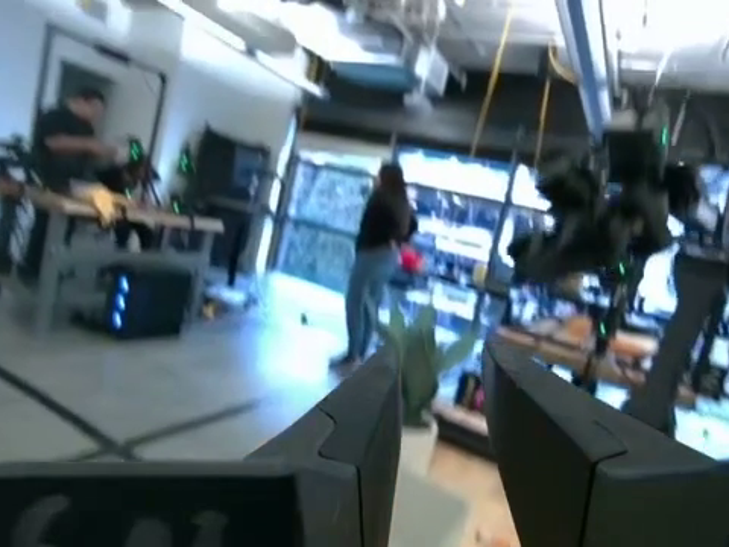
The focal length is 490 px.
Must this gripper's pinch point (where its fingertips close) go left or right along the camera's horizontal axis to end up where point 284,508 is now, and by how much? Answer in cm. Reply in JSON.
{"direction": "left", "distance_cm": 2.3}

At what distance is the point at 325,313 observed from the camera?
223.82 inches

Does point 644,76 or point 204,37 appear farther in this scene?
point 204,37

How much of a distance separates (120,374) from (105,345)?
52.7 cm

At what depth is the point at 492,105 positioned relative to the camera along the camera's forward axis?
4.86m

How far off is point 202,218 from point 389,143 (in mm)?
2303

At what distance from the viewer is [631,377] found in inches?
74.86

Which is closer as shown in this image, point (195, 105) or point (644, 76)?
point (644, 76)

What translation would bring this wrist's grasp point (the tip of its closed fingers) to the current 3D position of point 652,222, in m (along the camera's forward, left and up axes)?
(0.287, -0.224, 0.063)

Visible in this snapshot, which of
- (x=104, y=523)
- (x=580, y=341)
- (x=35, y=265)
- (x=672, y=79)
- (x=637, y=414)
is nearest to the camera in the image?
(x=104, y=523)

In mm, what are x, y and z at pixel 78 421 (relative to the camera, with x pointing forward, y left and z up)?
(2393, 1355, -704)

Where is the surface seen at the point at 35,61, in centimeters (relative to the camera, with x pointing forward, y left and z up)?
(484.2, 311.1, 200.9)

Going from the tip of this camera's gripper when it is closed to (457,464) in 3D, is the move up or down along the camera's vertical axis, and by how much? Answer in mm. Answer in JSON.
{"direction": "down", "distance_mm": 283}

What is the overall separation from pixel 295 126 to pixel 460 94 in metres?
1.93

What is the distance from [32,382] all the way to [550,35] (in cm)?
446.0

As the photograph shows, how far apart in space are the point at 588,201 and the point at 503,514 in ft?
1.42

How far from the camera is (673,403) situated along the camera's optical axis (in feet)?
2.16

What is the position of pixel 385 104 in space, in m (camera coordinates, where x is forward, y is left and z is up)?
(5.344, -0.229, 1.833)

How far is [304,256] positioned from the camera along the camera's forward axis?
579.7 centimetres

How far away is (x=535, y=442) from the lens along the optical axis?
0.07m

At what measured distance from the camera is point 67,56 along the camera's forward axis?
4.72 meters

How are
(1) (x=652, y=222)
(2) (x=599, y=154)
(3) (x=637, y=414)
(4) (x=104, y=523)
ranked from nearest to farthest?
(4) (x=104, y=523), (1) (x=652, y=222), (2) (x=599, y=154), (3) (x=637, y=414)

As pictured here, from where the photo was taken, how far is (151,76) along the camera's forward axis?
4.97 meters

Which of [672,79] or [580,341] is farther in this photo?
[672,79]

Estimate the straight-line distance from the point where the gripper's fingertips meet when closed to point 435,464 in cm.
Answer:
70.6

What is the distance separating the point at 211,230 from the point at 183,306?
0.64m

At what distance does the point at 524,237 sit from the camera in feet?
1.76
